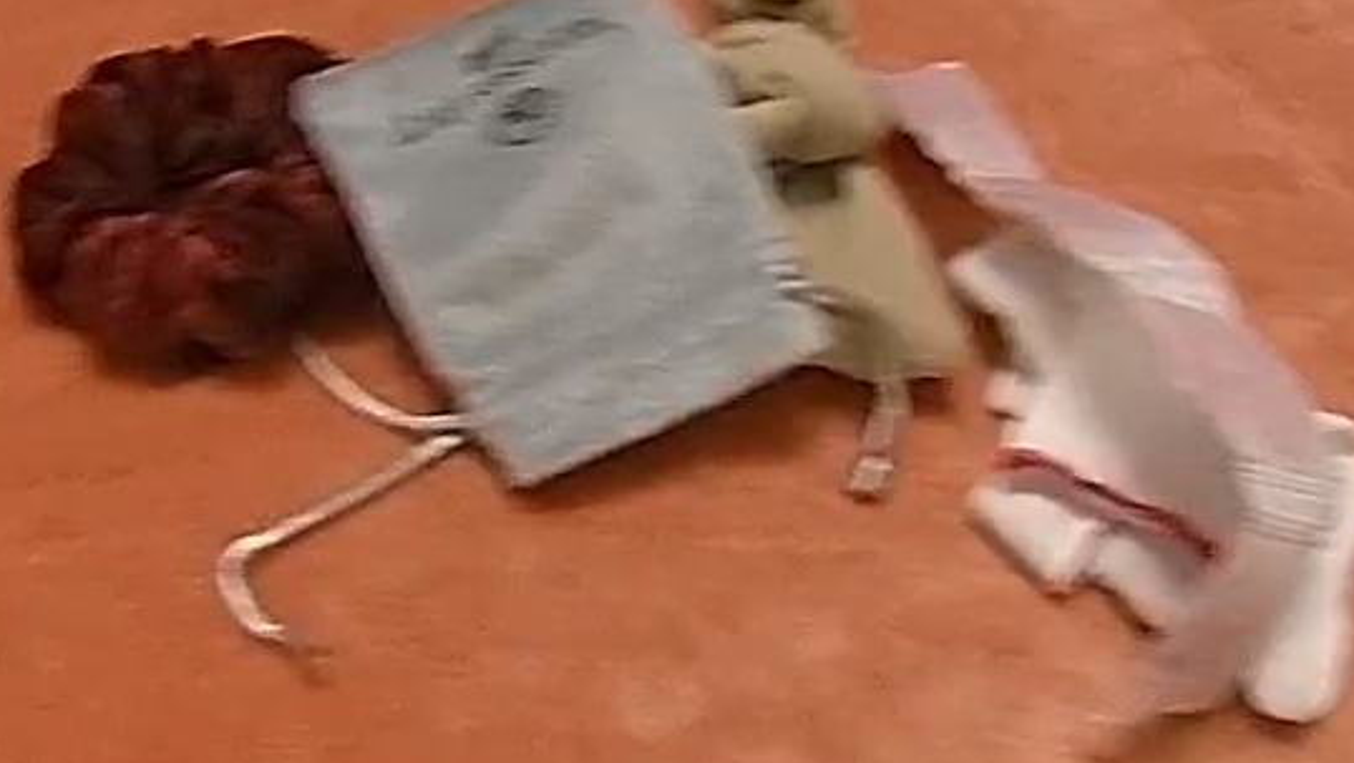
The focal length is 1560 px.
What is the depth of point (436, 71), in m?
0.306
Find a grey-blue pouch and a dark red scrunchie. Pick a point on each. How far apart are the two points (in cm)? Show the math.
Grey-blue pouch: pixel (565, 210), depth ~ 30.0 cm
Dark red scrunchie: pixel (157, 200), depth ~ 30.2 cm
Difference across the image ~ 8.3 cm
Depth difference = 30.2 - 30.0 = 0.2 cm
Distance = sqrt(difference across the image**2 + depth difference**2) = sqrt(8.3**2 + 0.2**2) = 8.3 cm
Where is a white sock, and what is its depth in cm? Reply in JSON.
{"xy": [1299, 560], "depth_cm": 28.5}
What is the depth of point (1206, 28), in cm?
42.4
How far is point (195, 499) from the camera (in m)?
0.286
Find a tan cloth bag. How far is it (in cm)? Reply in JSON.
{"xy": [821, 129], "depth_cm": 32.3}
